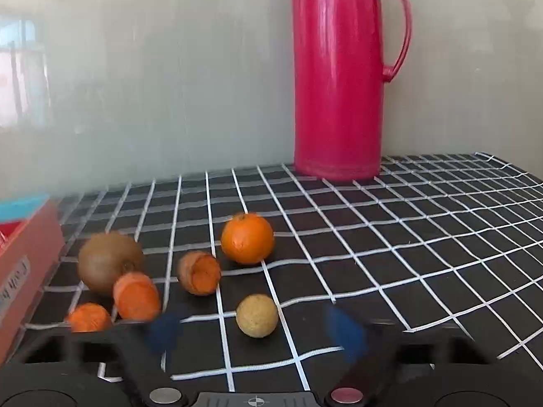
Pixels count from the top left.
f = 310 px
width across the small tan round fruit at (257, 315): 0.026 metres
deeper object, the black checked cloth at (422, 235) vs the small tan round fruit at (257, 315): the black checked cloth
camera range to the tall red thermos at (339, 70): 0.346 metres
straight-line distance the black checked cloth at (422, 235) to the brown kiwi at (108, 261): 0.278 metres
